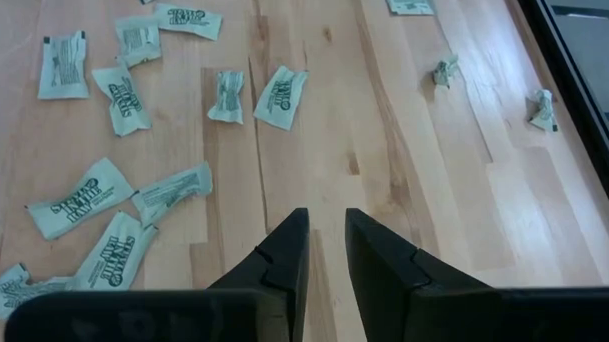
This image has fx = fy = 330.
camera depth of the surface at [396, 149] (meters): 0.304
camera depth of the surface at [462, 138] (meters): 0.324
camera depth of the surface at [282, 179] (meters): 0.269
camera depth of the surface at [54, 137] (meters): 0.242
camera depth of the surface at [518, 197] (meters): 0.314
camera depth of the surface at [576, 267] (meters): 0.299
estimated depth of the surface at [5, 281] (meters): 0.204
